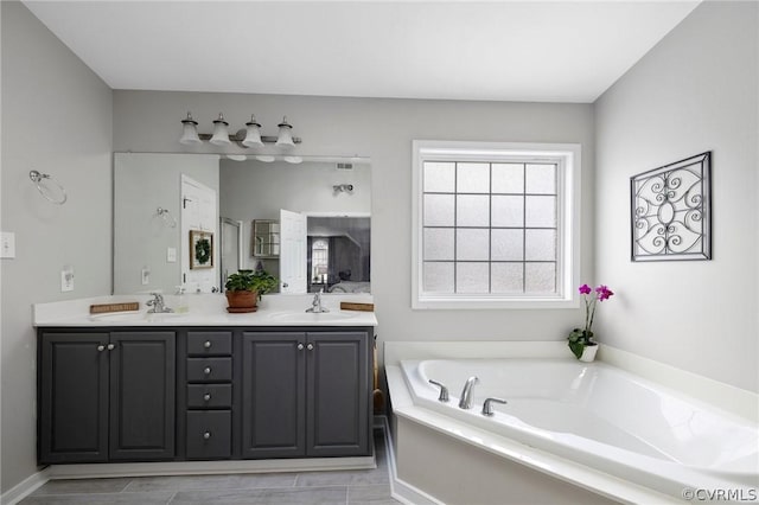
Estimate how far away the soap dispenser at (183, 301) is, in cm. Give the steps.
Opposite edges: (178, 285), (181, 313)
True size ≈ 19.7 cm
Size in the image = √((181 − 178)² + (313 − 285)²) = 28 px
Focal length ≈ 370 px
Depth = focal length × true size / size in the image = 370 × 19.7 / 28 = 260.3 cm
